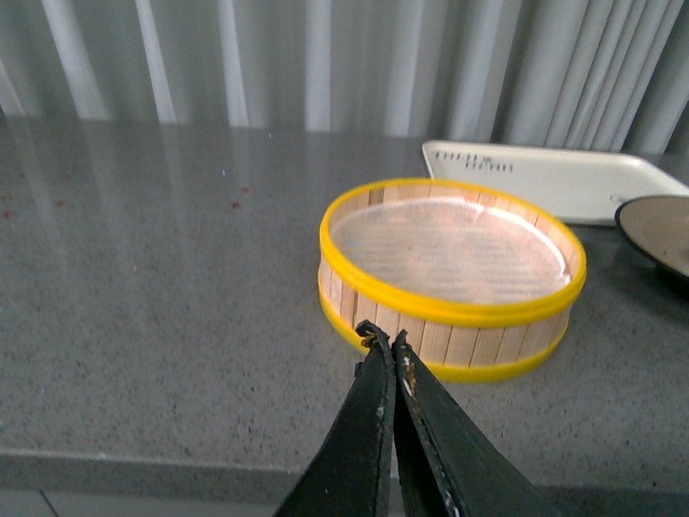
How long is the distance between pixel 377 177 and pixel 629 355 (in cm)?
39.5

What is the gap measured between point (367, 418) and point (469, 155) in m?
0.735

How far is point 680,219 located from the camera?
18.66 inches

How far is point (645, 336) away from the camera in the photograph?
1.177 feet

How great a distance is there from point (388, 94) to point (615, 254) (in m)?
0.481

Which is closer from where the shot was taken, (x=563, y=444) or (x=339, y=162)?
(x=563, y=444)

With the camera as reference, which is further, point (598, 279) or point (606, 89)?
point (606, 89)

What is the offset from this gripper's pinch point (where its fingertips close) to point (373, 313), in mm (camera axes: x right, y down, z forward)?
(11, 13, 198)

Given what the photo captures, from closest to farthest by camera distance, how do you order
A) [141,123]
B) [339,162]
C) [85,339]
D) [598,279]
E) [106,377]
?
[106,377] → [85,339] → [598,279] → [339,162] → [141,123]

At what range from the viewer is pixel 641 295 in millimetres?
409

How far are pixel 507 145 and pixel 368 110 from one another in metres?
0.262

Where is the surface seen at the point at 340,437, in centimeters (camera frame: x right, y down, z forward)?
(-0.1, 2.7, 6.8)

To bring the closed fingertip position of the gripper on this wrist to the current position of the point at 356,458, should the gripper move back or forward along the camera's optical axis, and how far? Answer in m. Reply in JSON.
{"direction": "back", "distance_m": 0.038}

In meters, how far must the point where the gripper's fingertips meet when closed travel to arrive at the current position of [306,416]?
0.192

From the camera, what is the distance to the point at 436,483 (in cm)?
6.4

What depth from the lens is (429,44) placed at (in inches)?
27.96

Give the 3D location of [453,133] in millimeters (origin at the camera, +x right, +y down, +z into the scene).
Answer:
(204, -246, 799)

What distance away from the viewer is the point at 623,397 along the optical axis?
0.988 feet

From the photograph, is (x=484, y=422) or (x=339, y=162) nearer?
(x=484, y=422)

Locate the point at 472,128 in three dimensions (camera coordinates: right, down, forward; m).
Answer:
(0.233, -0.248, 0.779)

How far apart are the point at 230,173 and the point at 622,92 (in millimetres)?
671

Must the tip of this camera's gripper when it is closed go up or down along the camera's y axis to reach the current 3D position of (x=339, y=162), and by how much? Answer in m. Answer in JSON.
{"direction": "up", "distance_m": 0.183}

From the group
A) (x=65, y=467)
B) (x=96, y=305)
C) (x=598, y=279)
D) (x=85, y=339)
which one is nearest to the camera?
(x=65, y=467)

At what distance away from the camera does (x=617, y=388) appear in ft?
1.012

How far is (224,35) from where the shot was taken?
2.329 feet

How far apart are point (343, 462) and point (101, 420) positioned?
0.261 metres

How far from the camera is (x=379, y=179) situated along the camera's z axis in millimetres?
624
